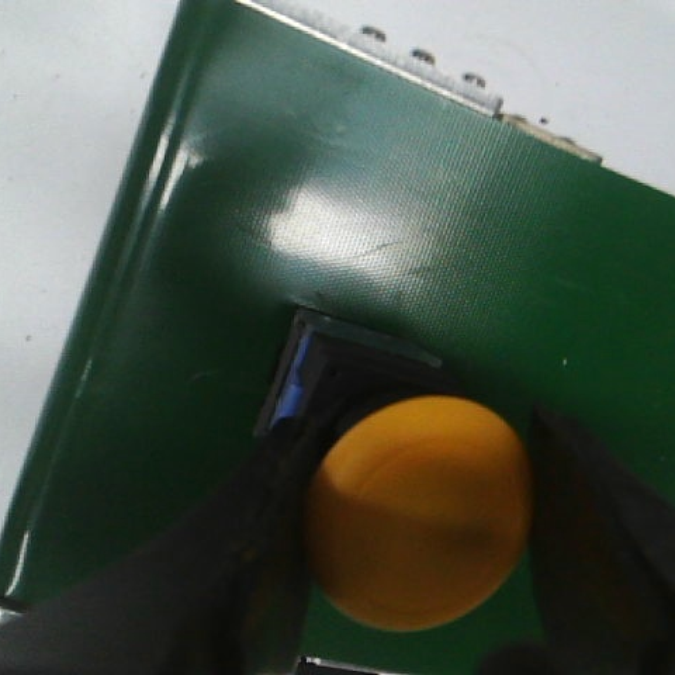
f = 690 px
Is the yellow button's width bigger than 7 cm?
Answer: No.
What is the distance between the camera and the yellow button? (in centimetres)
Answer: 10.9 cm.
